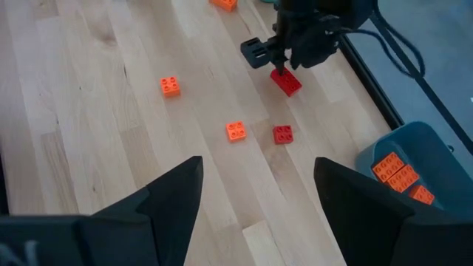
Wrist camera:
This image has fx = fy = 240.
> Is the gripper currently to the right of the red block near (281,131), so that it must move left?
No.
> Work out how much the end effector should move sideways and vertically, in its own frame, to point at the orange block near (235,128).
1.1 cm to the left, 9.7 cm down.
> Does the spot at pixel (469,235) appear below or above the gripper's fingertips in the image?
Below.
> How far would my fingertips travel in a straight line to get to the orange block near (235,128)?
Around 34.3 cm.
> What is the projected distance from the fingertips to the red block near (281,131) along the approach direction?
Around 33.7 cm.
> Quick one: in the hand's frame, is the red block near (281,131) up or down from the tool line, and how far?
10.7 cm down.
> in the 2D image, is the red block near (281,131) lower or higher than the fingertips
Higher.
